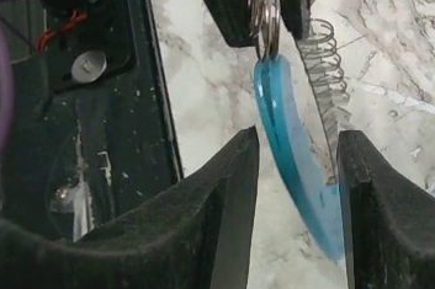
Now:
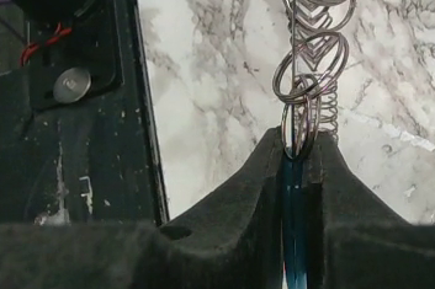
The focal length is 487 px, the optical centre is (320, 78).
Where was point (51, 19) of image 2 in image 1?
[67, 5]
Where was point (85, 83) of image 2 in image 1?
[101, 64]
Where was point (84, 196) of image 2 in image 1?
[103, 169]
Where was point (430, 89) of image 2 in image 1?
[432, 57]
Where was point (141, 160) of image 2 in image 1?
[156, 134]
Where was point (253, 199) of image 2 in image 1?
on the gripper
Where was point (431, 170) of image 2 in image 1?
out of view
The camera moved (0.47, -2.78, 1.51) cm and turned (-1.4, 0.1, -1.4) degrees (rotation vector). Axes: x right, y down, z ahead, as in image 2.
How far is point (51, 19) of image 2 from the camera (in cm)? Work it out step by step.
Match in image 1: (67, 5)
Lens distortion: small
Without the rotation = (67, 5) rotated by (1.4, -0.1, 1.4) degrees = (67, -13)
Parallax in y = -13 − 19 = -32 px
Pixels from centre = -13 − 78 = -91 px
Depth = (focal length × move down − pixels from centre × move ahead) ÷ parallax = (487 × (-2.78) − (-91) × 1.51) ÷ (-32) = (-1353.86 − (-137.41)) ÷ (-32) = -1216.45 ÷ (-32) = 38.0 cm
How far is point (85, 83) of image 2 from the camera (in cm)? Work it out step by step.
Match in image 1: (101, 64)
Lens distortion: small
Without the rotation = (101, 64) rotated by (1.4, -0.1, 1.4) degrees = (100, 47)
Parallax in y = 47 − 83 = -36 px
Pixels from centre = 47 − 78 = -31 px
Depth = (focal length × move down − pixels from centre × move ahead) ÷ parallax = (487 × (-2.78) − (-31) × 1.51) ÷ (-36) = (-1353.86 − (-46.81)) ÷ (-36) = -1307.05 ÷ (-36) = 36.3 cm
